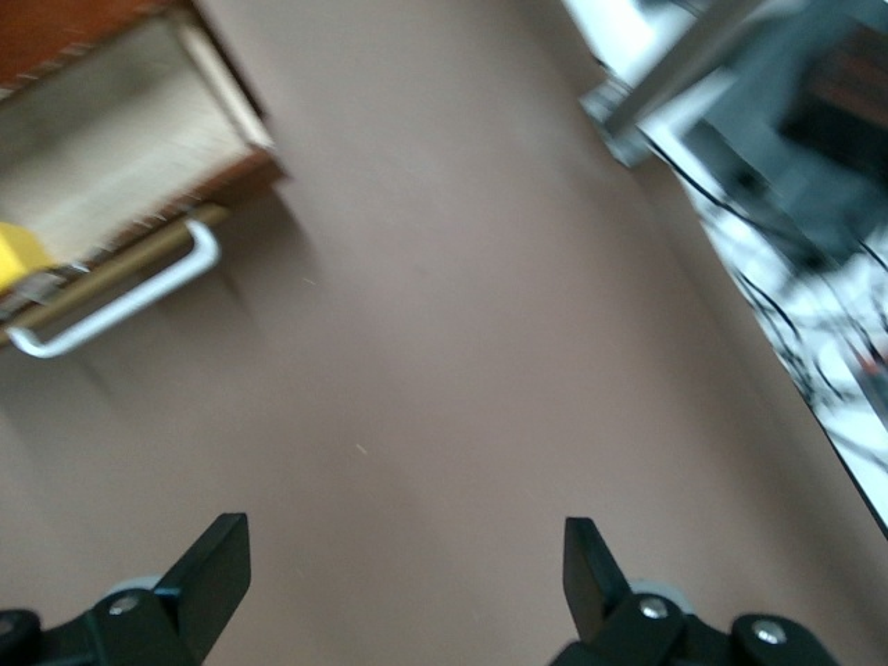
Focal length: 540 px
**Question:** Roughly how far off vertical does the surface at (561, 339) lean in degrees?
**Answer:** 90

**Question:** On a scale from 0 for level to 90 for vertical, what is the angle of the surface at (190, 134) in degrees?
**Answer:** 1

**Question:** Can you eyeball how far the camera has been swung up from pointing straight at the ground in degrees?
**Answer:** 5

